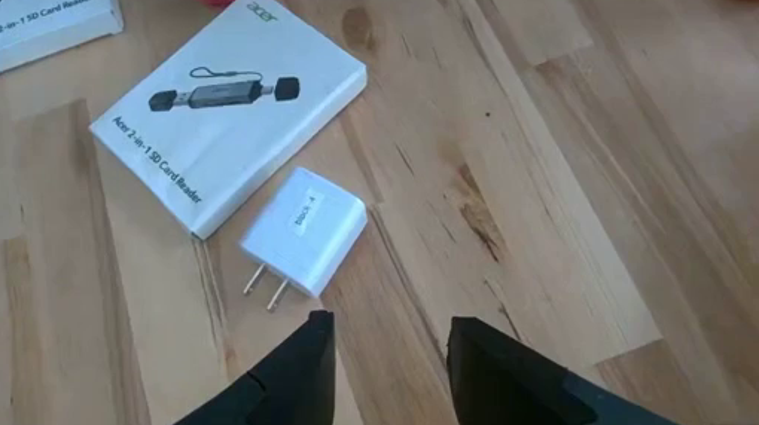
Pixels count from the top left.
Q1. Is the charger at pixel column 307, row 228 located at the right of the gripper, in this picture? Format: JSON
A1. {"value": false}

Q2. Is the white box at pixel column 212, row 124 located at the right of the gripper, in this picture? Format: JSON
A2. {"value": false}

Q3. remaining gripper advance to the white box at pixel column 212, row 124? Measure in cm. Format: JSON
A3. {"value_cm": 14.6}

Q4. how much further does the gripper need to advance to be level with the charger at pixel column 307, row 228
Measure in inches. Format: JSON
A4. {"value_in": 3.8}

